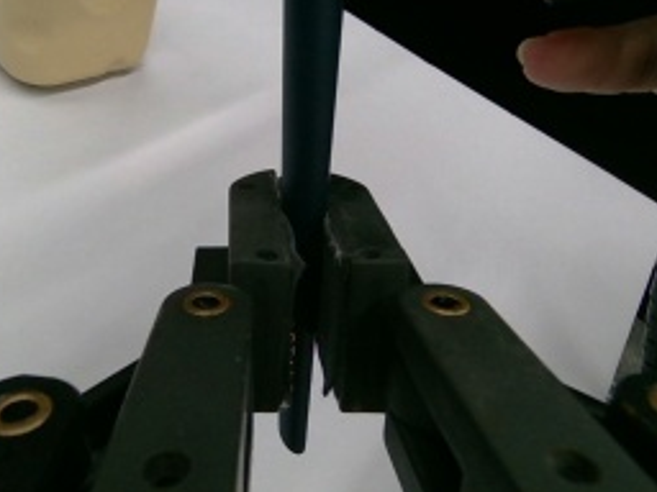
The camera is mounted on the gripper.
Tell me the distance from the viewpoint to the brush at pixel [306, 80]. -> The z-distance from the camera to the brush at pixel [306, 80] is 8.4 centimeters.
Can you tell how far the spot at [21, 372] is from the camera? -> The distance from the camera to the spot at [21, 372] is 17.9 centimeters.
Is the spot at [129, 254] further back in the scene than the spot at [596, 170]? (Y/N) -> N.
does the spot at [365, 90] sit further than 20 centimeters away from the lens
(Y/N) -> Y.
